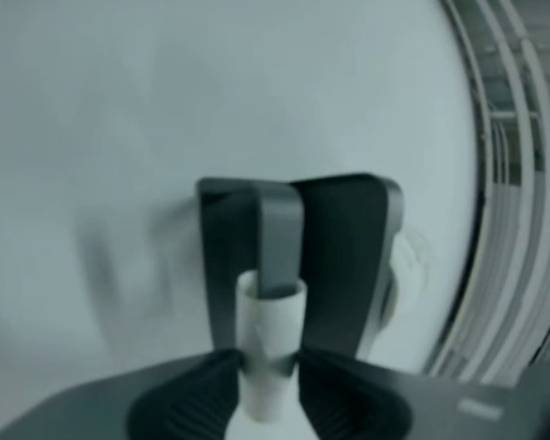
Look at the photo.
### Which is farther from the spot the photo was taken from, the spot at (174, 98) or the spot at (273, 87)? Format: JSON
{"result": "spot at (273, 87)"}

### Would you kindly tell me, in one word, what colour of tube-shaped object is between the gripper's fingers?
White

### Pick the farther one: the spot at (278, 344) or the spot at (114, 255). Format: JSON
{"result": "spot at (114, 255)"}

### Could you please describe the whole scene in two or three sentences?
Two dark gripper fingers reach in from the bottom of the view, with a white tube-shaped object at their tips. Beyond it are a dark, round-cornered object with a grey strip and a pale, plain surface. Curved, light-coloured bars run along the right side.

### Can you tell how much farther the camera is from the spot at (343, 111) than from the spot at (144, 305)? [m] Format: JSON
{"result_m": 0.089}

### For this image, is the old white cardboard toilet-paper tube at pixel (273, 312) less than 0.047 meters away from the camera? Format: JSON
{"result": false}

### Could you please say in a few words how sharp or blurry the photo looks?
Blurry and soft overall

